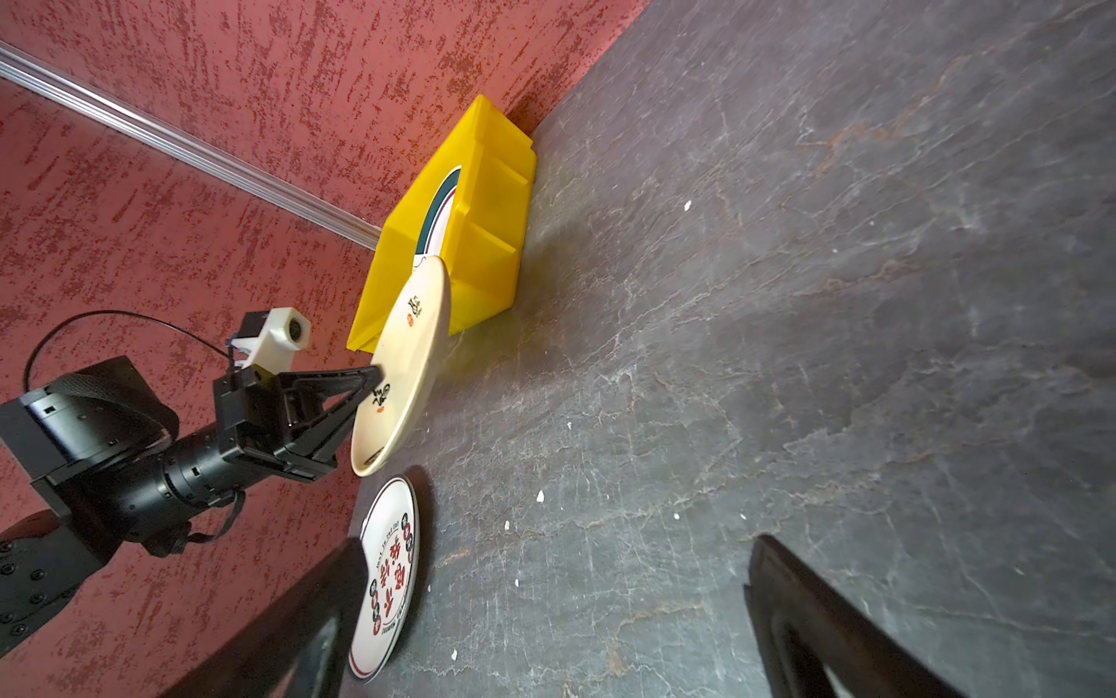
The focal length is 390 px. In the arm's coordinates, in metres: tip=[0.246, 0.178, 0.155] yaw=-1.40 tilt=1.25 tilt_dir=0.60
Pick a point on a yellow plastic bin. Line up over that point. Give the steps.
Yellow plastic bin: pixel (459, 216)
Where the gripper would land: (802, 581)
Error right in the image ~ -0.189 m
Error up in the image ~ 0.315 m
Image right, in the arm's axes = (cos(yaw), sin(yaw)) = (cos(-1.40), sin(-1.40)) = (0.170, -0.985)
Image up, in the arm's axes = (-sin(yaw), cos(yaw)) = (0.985, 0.170)
Move = error right * image right + error up * image up = -0.189 * (0.170, -0.985) + 0.315 * (0.985, 0.170) = (0.278, 0.240) m
Target = tip + move = (0.246, 0.178) + (0.278, 0.240) = (0.524, 0.418) m
Length of the move = sqrt(0.278**2 + 0.240**2) = 0.367 m
Lined up already (within 0.02 m)? 0.367 >= 0.02, so no
